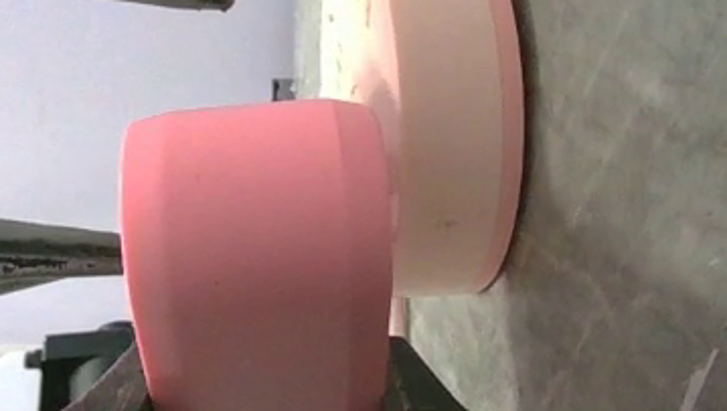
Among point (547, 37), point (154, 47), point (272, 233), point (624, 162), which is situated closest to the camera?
point (272, 233)

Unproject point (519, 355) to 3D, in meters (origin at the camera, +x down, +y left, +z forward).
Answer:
(0.035, -0.036, 0.207)

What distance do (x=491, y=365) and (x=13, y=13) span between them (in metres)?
0.51

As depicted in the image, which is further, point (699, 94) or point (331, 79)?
point (331, 79)

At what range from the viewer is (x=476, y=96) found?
19.6cm

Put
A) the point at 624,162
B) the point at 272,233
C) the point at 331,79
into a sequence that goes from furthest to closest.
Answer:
the point at 331,79 > the point at 624,162 > the point at 272,233

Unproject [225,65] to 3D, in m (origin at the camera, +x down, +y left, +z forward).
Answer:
(-0.107, 0.107, 0.676)

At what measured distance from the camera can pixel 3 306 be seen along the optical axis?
75.6 centimetres

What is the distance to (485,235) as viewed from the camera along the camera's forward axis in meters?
0.20

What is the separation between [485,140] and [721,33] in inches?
2.95

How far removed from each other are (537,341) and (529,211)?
0.03 metres

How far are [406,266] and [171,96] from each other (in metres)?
0.51

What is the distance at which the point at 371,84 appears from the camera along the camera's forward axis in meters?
0.22

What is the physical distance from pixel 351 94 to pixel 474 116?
54 millimetres

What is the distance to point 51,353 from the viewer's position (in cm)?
43.2

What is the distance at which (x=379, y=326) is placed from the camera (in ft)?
0.35

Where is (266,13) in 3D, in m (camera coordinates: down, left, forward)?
(-0.143, 0.073, 0.657)

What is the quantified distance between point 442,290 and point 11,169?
0.55 metres

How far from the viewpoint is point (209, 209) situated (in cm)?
10.0

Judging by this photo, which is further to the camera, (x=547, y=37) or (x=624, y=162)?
(x=547, y=37)

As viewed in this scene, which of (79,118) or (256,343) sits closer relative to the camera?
(256,343)

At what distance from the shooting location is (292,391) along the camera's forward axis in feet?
0.36

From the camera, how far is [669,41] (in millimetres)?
140
